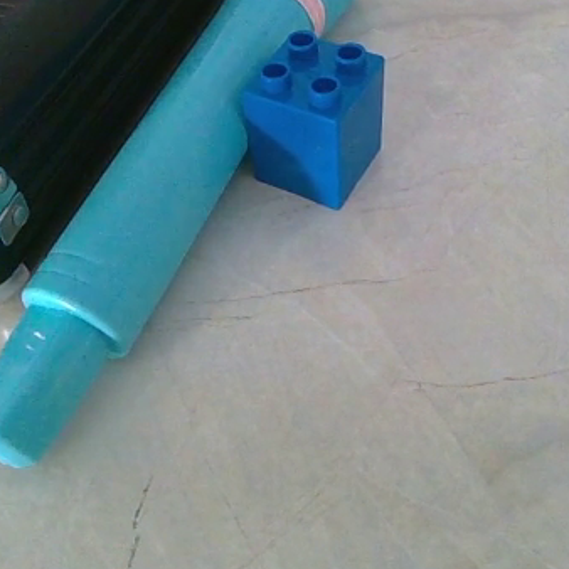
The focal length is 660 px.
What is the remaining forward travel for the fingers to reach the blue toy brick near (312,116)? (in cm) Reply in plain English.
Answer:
The blue toy brick near (312,116) is 11.2 centimetres ahead.
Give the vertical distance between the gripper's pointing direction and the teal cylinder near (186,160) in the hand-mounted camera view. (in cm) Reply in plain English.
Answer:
Just 0.6 centimetres up.
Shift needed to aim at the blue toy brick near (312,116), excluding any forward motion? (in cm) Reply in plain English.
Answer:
Shift 1.5 centimetres to the right and 1.7 centimetres up.
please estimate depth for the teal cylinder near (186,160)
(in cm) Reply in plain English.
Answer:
It's 18.7 centimetres away.
